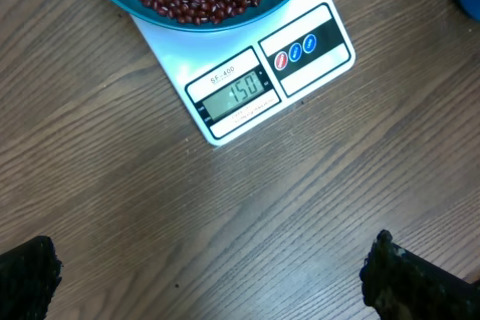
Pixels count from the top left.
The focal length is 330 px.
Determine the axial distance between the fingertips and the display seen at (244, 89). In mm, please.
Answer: 205 millimeters.
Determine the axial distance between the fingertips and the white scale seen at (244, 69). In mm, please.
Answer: 207 millimeters.
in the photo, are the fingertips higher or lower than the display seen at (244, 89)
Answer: In the photo, the fingertips appear lower than the display seen at (244, 89).
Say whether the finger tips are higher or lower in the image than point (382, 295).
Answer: The finger tips are higher in the image.
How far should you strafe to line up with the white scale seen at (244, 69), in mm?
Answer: Right: 23 millimeters.
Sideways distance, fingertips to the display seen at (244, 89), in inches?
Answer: Right: 1 inch.
